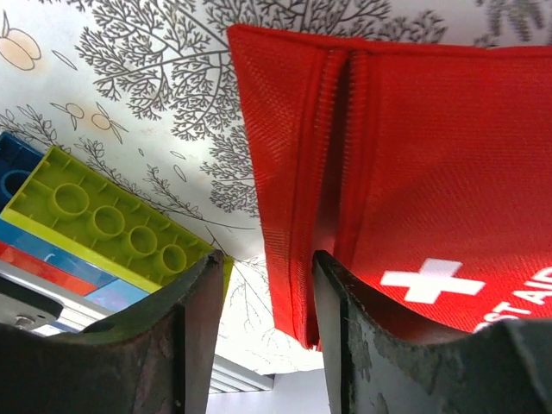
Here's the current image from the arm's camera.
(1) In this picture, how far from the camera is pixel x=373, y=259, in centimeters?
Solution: Estimated at 14.1 cm.
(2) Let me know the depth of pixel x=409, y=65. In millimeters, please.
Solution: 83 mm, roughly.
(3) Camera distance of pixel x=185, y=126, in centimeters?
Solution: Close to 12.6 cm.
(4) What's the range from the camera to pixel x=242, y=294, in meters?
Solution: I'd say 0.221 m.
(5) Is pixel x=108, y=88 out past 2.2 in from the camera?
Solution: Yep
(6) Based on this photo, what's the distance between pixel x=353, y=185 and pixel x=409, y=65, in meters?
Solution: About 0.037 m.
